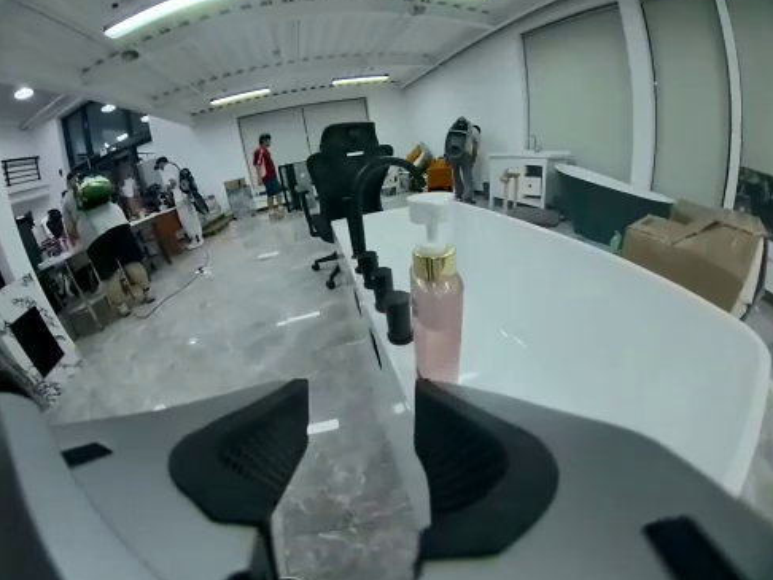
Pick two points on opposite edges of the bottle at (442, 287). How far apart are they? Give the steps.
True span ≈ 4.3 cm
Opposite edges: (410, 288), (463, 287)
Span in the image = √((463 - 410)² + (288 - 287)²) = 53 px
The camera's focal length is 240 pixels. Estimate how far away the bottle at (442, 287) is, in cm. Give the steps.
Depth = focal length · true span / span in the image = 240 · 4.3 / 53 = 19.5 cm
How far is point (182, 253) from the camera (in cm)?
331.4
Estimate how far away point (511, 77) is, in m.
2.513
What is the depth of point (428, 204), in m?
0.167
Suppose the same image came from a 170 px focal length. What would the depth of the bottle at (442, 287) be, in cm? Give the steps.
Depth = focal length · true span / span in the image = 170 · 4.3 / 53 = 13.8 cm
